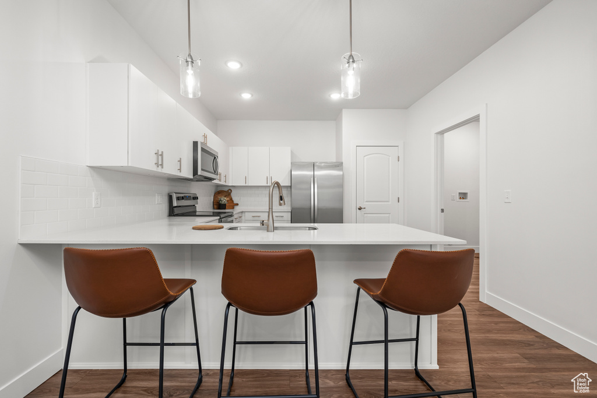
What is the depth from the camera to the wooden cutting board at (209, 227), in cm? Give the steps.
Edges: (192, 227), (223, 227)
Real size parallel to the image plane ≈ 21.7 cm
Apparent size = 223 − 192 = 31 px
Focal length ≈ 280 px
Distance = focal length × real size / apparent size = 280 × 21.7 / 31 = 196.0 cm
